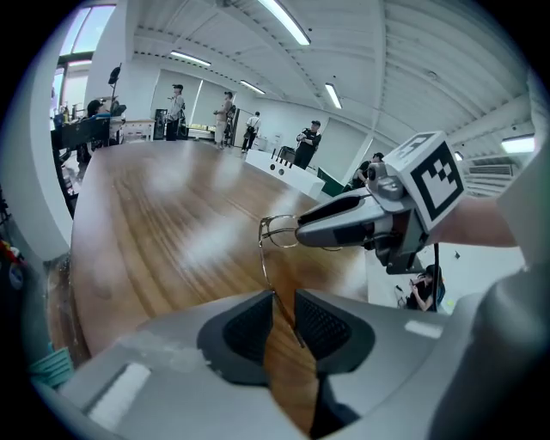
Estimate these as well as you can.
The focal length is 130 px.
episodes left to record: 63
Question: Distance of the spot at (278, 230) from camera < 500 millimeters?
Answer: Yep

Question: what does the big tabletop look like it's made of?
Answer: It looks like wood, or at least a wood-grain finish, with a glossy surface.

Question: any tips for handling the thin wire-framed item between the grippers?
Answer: Hold it lightly and avoid twisting, since the thin frame could bend easily.

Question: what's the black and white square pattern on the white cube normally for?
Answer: Visual tracking or pose estimation

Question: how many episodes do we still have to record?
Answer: There are 63 episodes left to record.

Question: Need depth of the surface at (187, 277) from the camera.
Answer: I'd estimate 112 millimeters.

